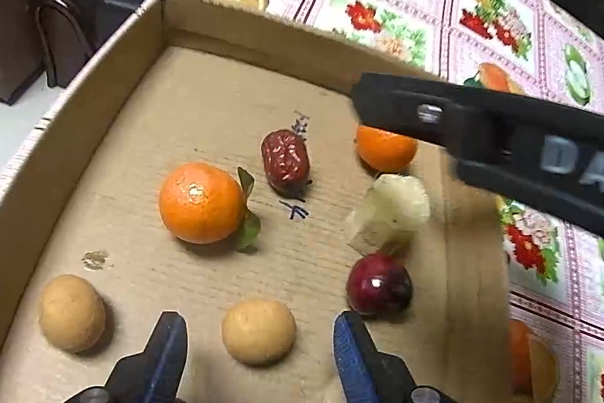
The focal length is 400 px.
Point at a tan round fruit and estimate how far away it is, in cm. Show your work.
Pixel: (258, 331)
Edge pixels: (221, 333), (296, 333)
Apparent size = 296 - 221 = 75 px
Actual size ≈ 2.8 cm
Distance = focal length × actual size / apparent size = 400 × 2.8 / 75 = 14.9 cm
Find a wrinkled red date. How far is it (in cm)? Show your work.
Pixel: (285, 158)
Edge pixels: (279, 130), (292, 192)
Apparent size = √((292 - 279)² + (192 - 130)²) = 63 px
Actual size ≈ 3.1 cm
Distance = focal length × actual size / apparent size = 400 × 3.1 / 63 = 19.7 cm
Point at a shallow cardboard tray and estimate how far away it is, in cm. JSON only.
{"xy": [66, 157], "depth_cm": 16.4}
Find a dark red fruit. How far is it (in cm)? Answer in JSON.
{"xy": [378, 285], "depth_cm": 15.5}
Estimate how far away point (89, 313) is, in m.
0.130
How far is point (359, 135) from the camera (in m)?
0.201
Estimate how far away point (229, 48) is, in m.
0.236
